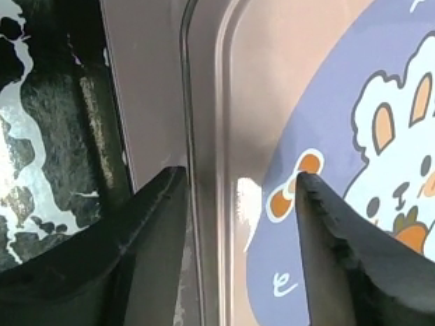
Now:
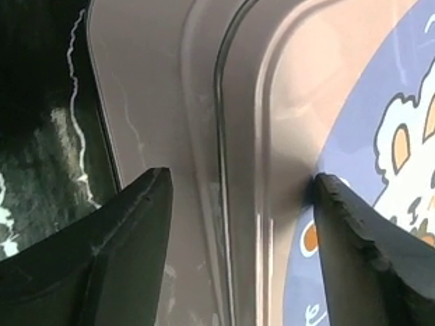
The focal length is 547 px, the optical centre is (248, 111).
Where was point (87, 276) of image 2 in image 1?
on the gripper
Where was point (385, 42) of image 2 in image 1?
moved
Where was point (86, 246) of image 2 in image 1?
on the gripper
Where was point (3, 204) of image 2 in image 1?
out of view
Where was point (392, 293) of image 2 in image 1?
on the gripper
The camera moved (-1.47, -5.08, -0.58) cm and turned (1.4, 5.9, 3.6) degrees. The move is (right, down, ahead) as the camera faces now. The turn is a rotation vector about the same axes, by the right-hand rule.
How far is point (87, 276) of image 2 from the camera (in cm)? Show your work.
In image 1: it moves with the camera, so can't triangulate
Depth by eye ≈ 7.6 cm
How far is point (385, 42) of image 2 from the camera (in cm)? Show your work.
In image 1: it moved, so can't triangulate
Depth by eye ≈ 15.4 cm
